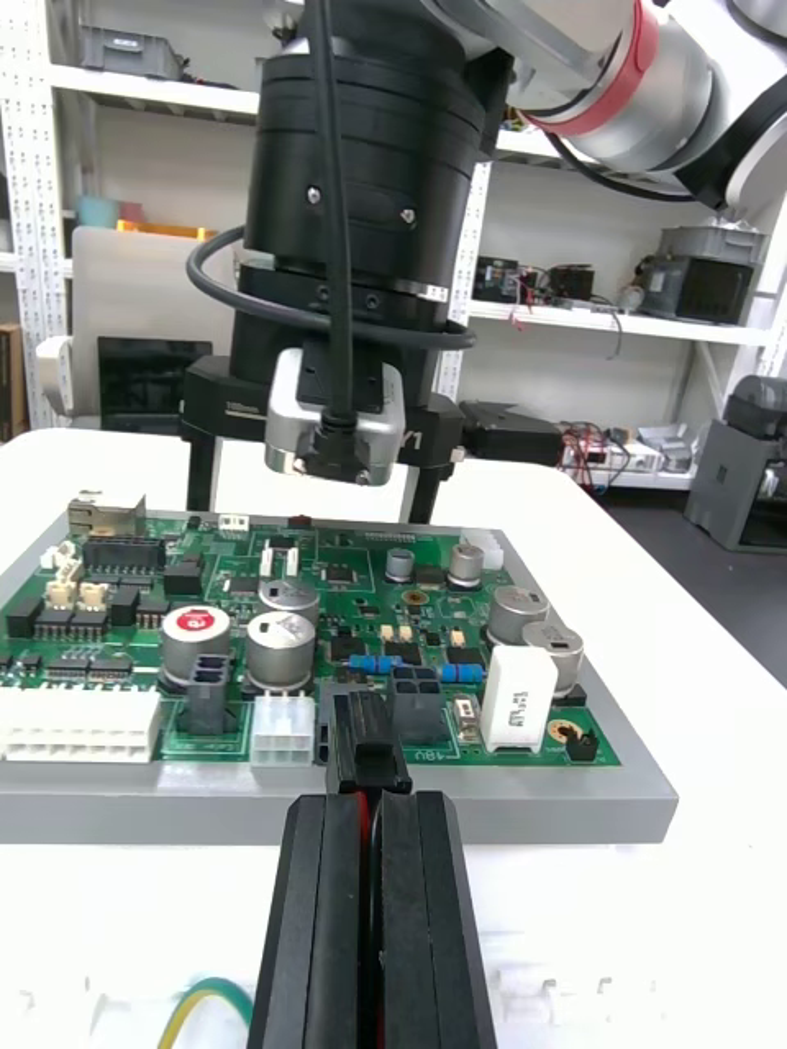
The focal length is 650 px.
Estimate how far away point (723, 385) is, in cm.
271.7
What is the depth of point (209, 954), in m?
0.152
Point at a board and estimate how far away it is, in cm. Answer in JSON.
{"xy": [368, 602], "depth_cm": 21.8}
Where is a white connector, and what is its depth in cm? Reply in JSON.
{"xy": [277, 730], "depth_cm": 14.0}
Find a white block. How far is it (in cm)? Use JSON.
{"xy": [517, 697], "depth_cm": 14.3}
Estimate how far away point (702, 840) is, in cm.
32.4
